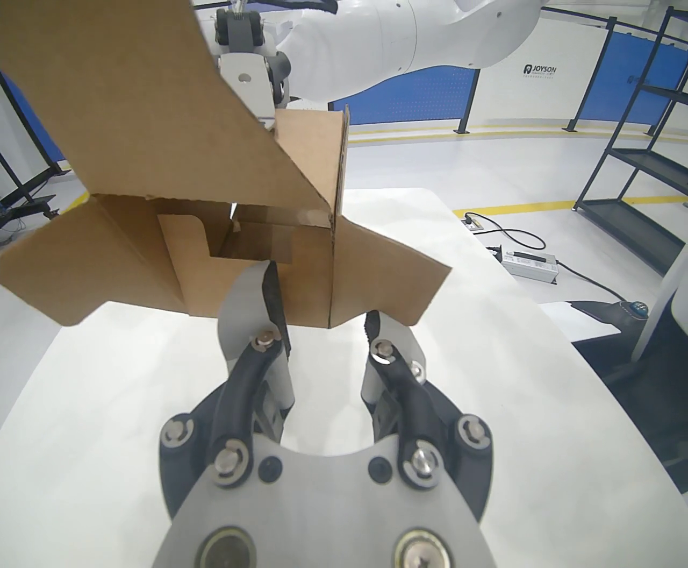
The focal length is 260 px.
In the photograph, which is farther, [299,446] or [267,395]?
[299,446]

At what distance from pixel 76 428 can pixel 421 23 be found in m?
0.52

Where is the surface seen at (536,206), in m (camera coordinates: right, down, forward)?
(1.415, -0.561, 1.685)

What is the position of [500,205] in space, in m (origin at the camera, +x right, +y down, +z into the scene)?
(1.159, -0.562, 1.699)

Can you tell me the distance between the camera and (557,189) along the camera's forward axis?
1846 millimetres

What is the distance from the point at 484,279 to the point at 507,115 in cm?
357.1

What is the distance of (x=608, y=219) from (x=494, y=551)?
2162 mm

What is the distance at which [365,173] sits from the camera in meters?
2.14

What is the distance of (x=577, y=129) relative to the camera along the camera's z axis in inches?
112.97

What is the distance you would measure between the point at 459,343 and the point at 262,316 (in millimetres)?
258

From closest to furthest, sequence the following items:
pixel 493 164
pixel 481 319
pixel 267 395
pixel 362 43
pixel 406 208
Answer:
pixel 267 395 < pixel 362 43 < pixel 481 319 < pixel 406 208 < pixel 493 164

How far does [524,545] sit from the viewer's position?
0.518ft

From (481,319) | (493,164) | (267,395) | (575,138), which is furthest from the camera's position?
(575,138)

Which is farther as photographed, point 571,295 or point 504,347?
point 571,295

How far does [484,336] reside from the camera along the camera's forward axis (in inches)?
11.35

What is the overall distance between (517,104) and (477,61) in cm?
350.4

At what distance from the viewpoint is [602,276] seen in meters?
1.20

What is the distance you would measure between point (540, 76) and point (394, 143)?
169.9cm

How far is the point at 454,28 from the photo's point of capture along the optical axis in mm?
260

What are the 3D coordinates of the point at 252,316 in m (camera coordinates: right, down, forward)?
(-0.028, 0.010, 0.093)

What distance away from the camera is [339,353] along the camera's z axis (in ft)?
0.89

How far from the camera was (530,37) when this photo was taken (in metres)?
2.23

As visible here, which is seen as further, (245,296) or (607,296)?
(607,296)
